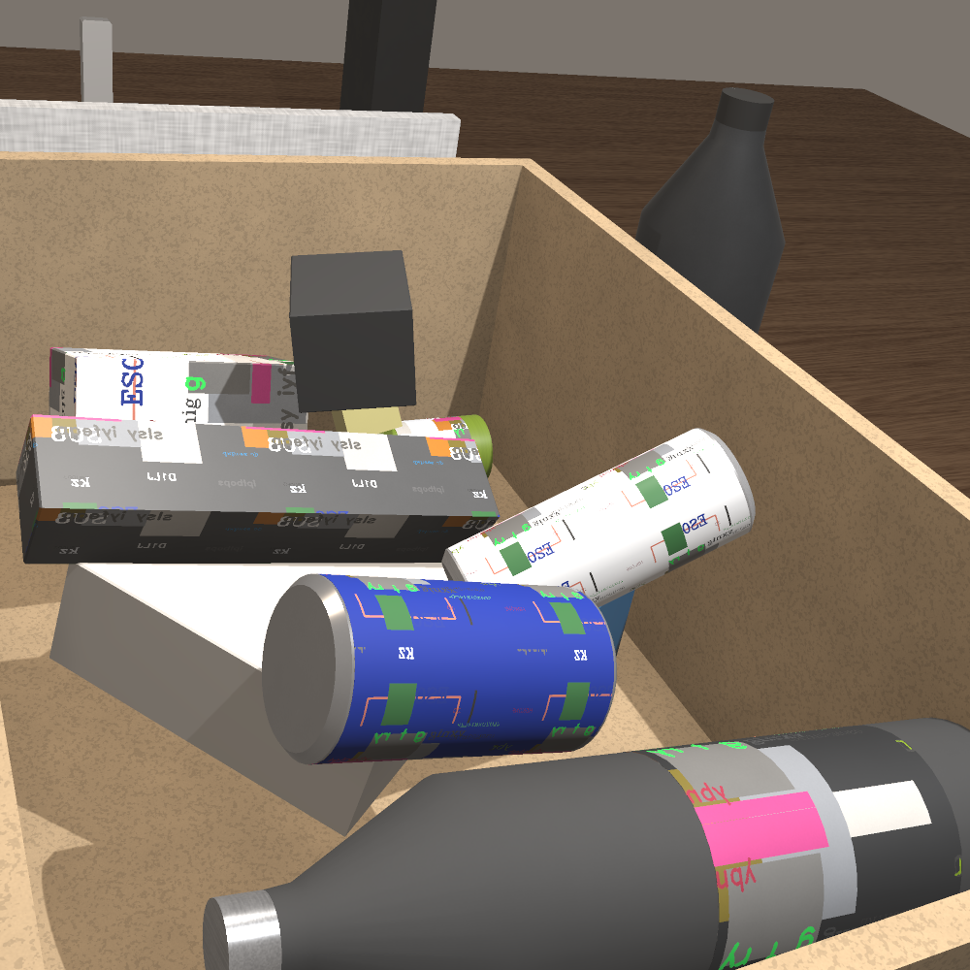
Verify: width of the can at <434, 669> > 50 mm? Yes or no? Yes
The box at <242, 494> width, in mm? 60 mm
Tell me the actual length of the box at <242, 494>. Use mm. 208 mm
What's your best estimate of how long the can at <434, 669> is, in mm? 133 mm
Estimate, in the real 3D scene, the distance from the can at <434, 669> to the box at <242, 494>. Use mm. 137 mm
